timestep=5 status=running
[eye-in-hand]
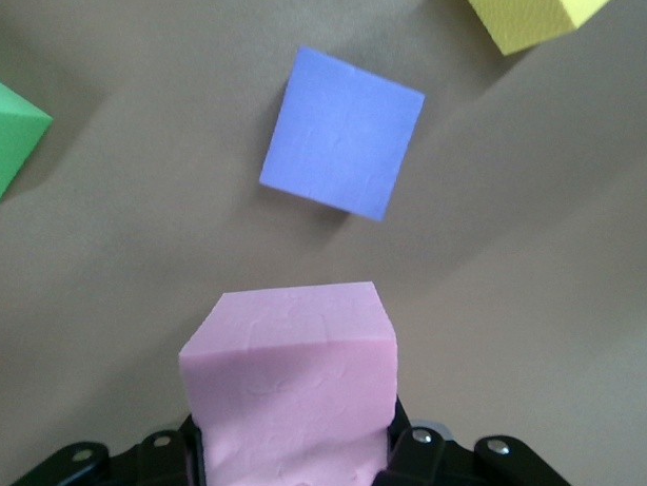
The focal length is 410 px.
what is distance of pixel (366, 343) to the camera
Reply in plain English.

The z-distance from the camera to pixel (366, 343) is 11.1 cm.

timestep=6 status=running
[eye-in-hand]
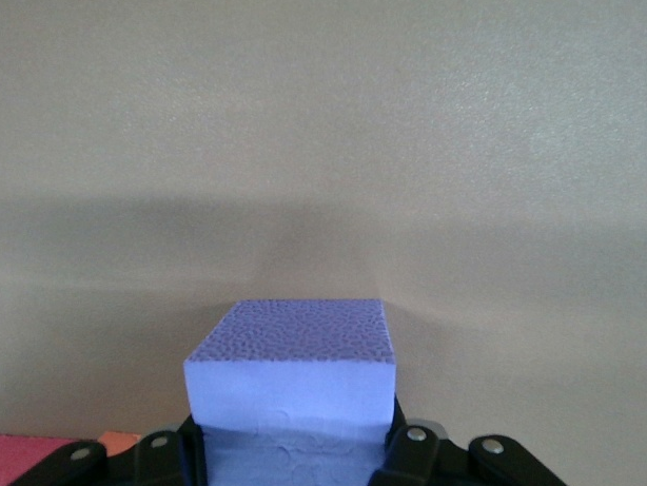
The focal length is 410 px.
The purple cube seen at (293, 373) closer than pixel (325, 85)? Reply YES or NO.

YES

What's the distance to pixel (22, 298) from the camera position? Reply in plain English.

The distance between the camera and pixel (22, 298) comes out to 18.2 cm.

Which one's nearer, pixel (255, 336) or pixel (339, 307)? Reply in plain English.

Measured from the camera, the closer of pixel (255, 336) and pixel (339, 307) is pixel (255, 336).

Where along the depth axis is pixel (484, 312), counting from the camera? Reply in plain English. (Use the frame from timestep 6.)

The depth at pixel (484, 312) is 16.6 cm.

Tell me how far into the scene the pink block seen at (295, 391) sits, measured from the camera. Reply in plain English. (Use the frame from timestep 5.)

The distance between the camera and the pink block seen at (295, 391) comes out to 11.2 cm.

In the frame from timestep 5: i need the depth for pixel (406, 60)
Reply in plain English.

Pixel (406, 60) has a depth from the camera of 23.2 cm.

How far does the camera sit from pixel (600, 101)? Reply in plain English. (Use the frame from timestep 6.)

Relative to the camera, pixel (600, 101) sits at a depth of 14.9 cm.

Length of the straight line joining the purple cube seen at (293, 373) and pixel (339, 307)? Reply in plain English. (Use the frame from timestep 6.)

The purple cube seen at (293, 373) and pixel (339, 307) sit about 5.1 cm from each other.

